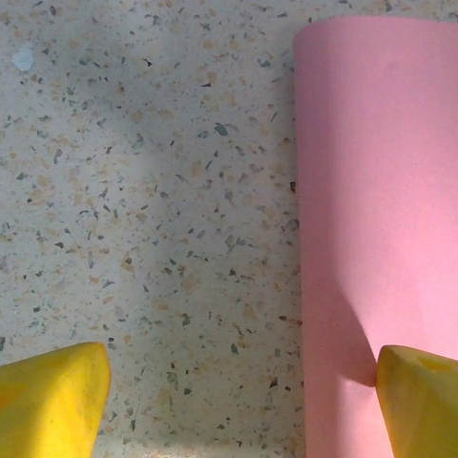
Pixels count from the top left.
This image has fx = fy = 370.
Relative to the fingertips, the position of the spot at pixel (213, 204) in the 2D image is higher.
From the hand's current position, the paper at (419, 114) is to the right.
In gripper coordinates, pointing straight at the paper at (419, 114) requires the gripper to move up.
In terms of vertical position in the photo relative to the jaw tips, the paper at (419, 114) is further up.
